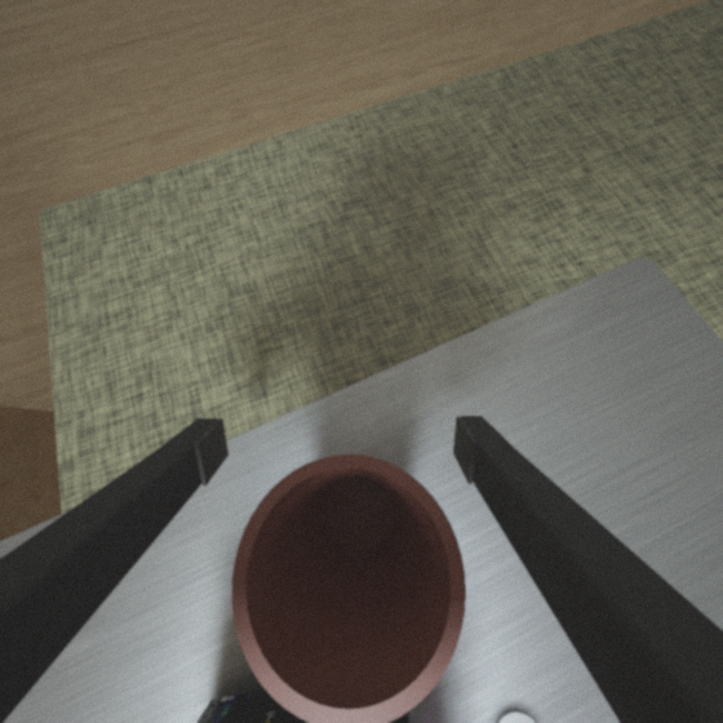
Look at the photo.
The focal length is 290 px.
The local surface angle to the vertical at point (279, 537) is 5 deg.
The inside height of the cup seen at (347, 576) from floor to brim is 7.3 cm.
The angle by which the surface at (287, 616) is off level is 87 deg.
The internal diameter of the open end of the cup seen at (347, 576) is 5.1 cm.
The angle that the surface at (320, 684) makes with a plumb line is 1 deg.
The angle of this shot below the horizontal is 74 deg.
